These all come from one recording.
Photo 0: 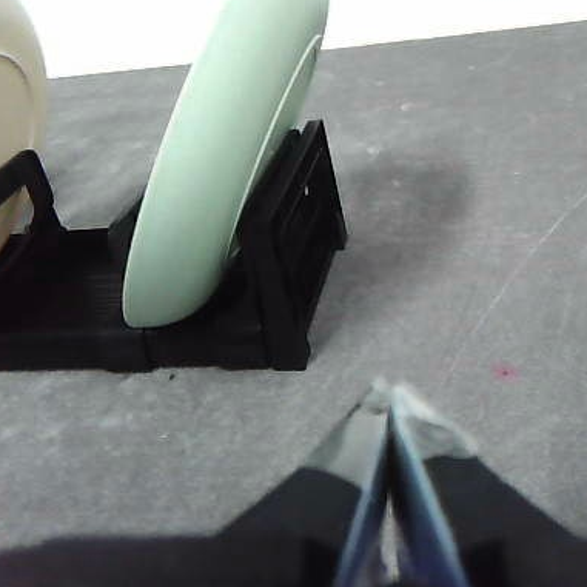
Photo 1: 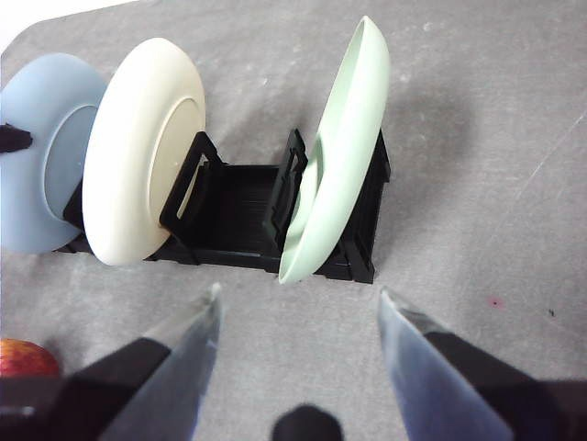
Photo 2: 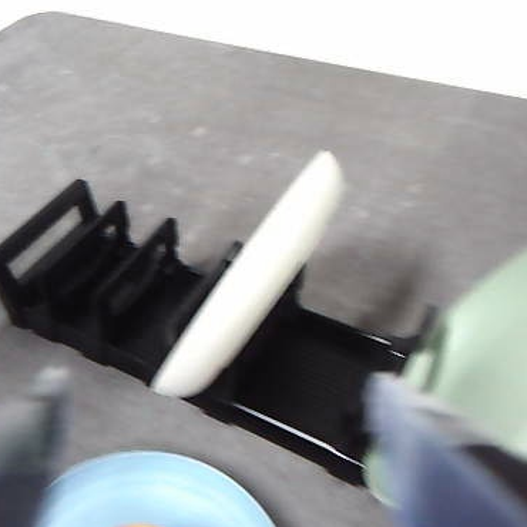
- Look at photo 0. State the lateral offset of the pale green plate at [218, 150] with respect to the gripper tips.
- 0.06 m left
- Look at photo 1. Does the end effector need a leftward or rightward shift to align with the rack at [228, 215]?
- left
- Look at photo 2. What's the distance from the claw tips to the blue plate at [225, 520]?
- 0.31 m
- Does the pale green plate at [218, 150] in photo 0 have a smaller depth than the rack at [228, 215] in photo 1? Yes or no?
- yes
